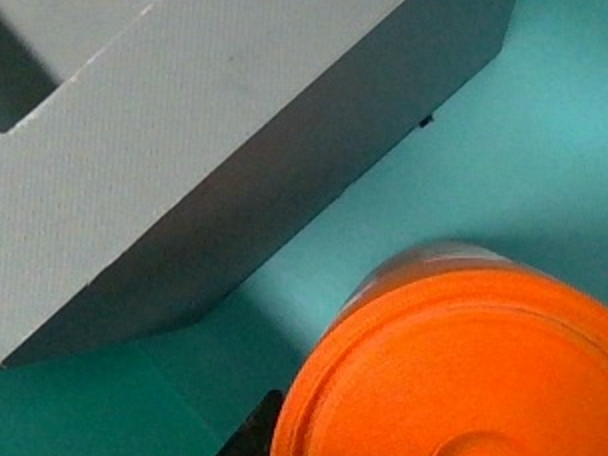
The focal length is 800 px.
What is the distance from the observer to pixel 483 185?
0.546 feet

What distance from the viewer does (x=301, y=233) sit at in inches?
6.78

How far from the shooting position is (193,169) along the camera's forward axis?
94 millimetres

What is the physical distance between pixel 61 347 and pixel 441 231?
86 mm

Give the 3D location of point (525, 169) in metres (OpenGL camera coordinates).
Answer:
(0.047, 0.013, -0.165)

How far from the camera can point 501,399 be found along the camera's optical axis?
0.268 ft

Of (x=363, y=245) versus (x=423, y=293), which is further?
(x=363, y=245)

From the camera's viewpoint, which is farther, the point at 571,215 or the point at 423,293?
the point at 571,215

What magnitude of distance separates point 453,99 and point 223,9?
8.5 centimetres

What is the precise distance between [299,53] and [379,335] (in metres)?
0.03

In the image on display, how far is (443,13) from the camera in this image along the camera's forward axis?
10.6 centimetres

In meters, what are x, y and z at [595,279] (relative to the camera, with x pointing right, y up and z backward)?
(0.061, -0.011, -0.161)

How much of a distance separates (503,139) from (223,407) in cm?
8.3

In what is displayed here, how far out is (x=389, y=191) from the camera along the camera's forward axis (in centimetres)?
17.0

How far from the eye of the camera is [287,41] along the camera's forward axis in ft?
0.30

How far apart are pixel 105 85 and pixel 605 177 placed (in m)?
0.11

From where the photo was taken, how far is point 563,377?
81mm

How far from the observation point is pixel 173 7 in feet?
0.31

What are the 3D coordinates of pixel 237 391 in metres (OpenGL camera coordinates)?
(-0.014, -0.035, -0.173)
